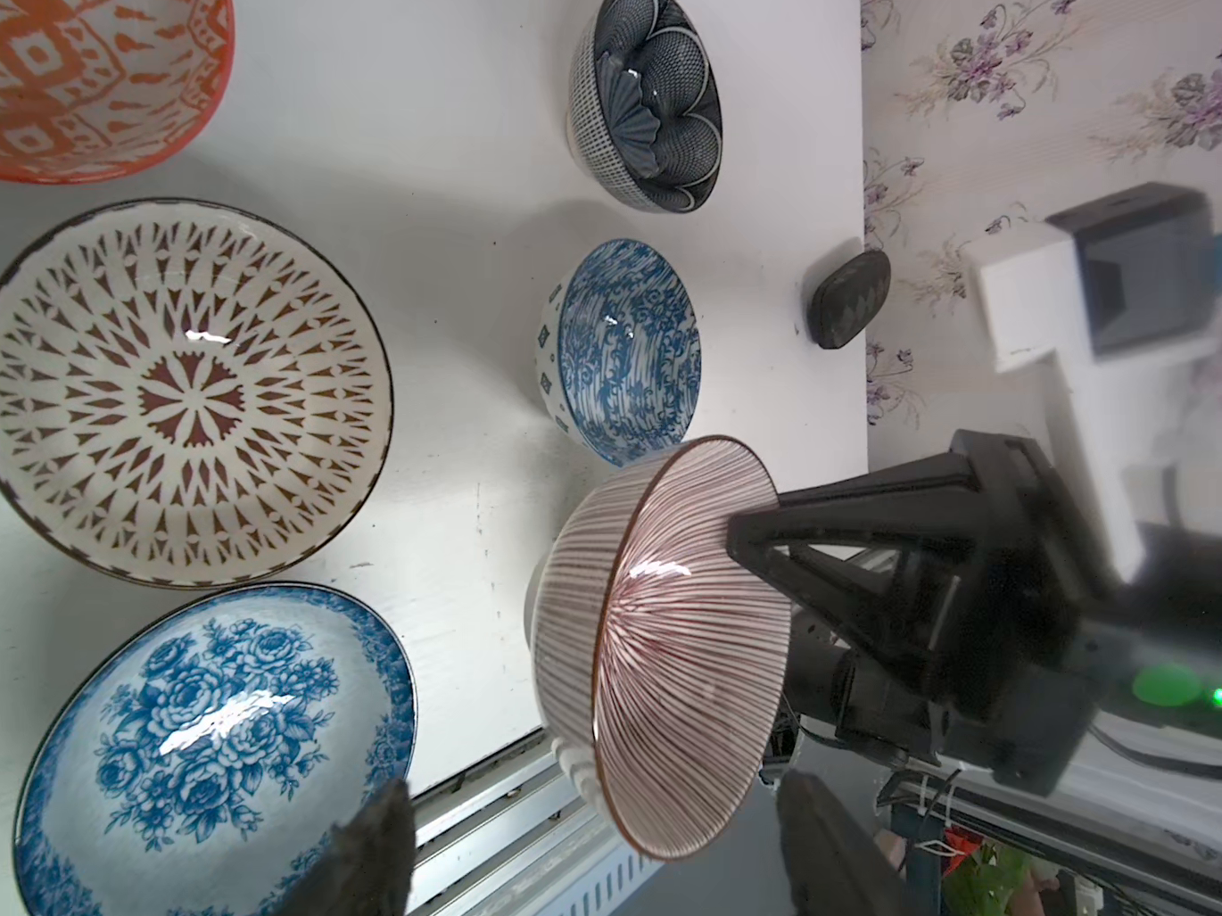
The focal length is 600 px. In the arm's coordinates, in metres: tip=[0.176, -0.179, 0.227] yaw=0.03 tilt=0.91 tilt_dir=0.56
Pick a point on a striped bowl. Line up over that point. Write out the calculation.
Striped bowl: pixel (667, 652)
Going straight down, the gripper lands at: (251, 605)
Offset right in the image ≈ 0.106 m
Offset up in the image ≈ -0.021 m
Image right, in the arm's axes = (cos(yaw), sin(yaw)) = (cos(0.03), sin(0.03)) = (1.000, 0.030)
Image up, in the arm's axes = (-sin(yaw), cos(yaw)) = (-0.030, 1.000)
Move = offset right × image right + offset up × image up = 0.106 × (1.000, 0.030) + (-0.021) × (-0.030, 1.000) = (0.107, -0.018) m
Goal = tip + move = (0.176, -0.179) + (0.107, -0.018) = (0.283, -0.197) m
Distance to move = √(0.107² + (-0.018)²) = 0.109 m
Lined up before the move (within 0.02 m)? 0.109 ≥ 0.02, so no
